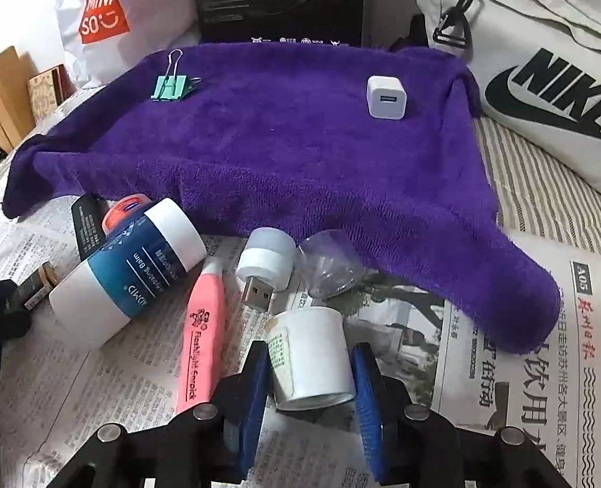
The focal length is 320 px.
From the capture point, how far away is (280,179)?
13.6 centimetres

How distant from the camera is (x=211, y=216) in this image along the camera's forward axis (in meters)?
0.159

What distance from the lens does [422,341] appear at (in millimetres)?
126

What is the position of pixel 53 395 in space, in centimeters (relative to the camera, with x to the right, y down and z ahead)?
(-12.5, 7.2, 11.1)

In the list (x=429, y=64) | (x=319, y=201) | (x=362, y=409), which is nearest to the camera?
(x=362, y=409)

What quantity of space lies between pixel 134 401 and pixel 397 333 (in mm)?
119

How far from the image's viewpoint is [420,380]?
0.380ft

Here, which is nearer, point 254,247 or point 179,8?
point 254,247

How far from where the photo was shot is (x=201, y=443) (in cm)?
6.5

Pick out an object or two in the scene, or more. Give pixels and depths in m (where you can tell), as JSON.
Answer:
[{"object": "pink highlighter", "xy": [199, 332], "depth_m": 0.123}, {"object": "green binder clip", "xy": [171, 87], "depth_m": 0.273}, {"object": "clear cap", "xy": [333, 261]}, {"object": "white-and-blue balm bottle", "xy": [131, 270], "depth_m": 0.123}, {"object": "white USB light", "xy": [263, 261], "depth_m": 0.132}, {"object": "Nike bag", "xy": [565, 87]}]

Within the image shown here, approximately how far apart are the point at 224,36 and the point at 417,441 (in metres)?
0.445

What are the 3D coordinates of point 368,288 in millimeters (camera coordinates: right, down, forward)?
(31, 21, 145)

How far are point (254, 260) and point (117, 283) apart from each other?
2.37 inches

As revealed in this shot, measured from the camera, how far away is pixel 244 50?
0.286 meters

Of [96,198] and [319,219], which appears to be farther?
[96,198]

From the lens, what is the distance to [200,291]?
13.6 cm

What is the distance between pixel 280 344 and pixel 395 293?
0.064 meters

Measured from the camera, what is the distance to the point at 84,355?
127 mm
